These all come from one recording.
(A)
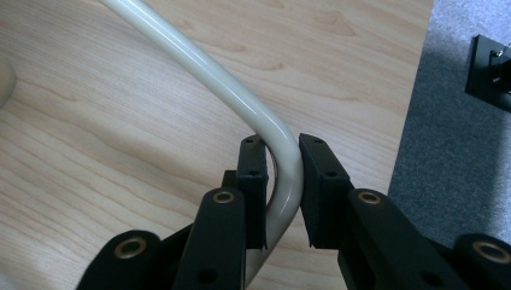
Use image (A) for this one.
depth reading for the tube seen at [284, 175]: 8.8 cm
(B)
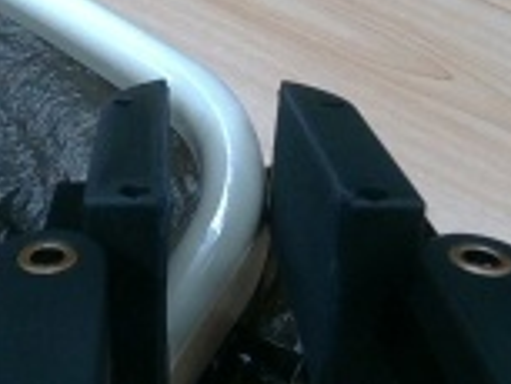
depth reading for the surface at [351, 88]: 31.2 cm
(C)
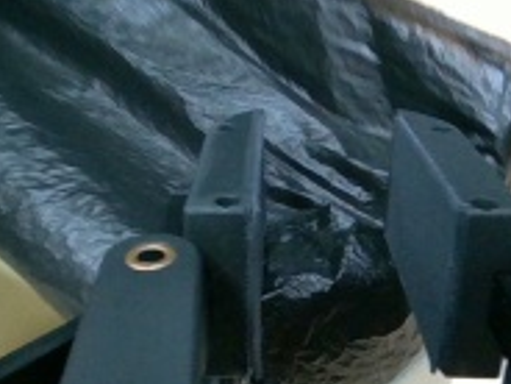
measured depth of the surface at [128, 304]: 6.2 cm
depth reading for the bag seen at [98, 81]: 13.9 cm
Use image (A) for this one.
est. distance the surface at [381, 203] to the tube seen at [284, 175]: 3.1 cm
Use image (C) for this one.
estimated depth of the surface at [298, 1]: 13.7 cm
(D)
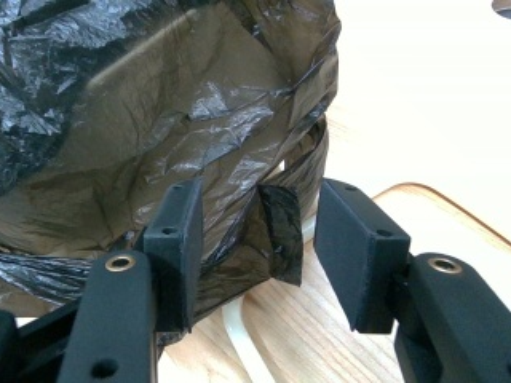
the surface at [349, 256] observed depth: 8.3 cm
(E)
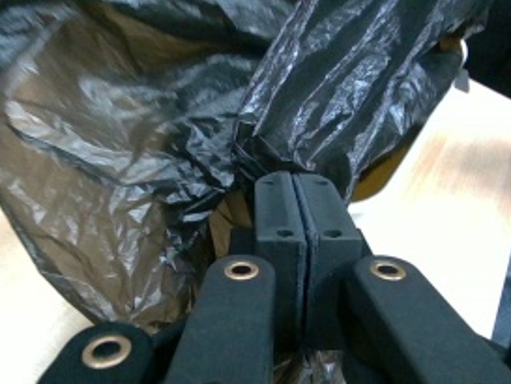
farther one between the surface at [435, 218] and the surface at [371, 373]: the surface at [435, 218]
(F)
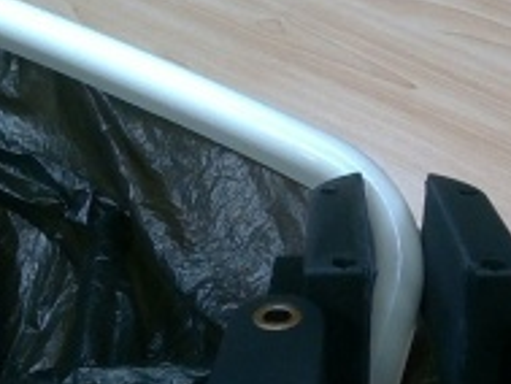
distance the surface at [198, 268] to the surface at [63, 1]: 34.4 cm
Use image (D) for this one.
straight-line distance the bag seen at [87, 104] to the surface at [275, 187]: 7.9 cm
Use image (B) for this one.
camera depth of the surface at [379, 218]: 7.4 cm
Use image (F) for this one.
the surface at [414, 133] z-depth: 30.1 cm
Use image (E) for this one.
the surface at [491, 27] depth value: 109.5 cm
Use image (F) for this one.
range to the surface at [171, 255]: 13.8 cm
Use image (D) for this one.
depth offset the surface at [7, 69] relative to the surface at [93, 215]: -3.3 cm
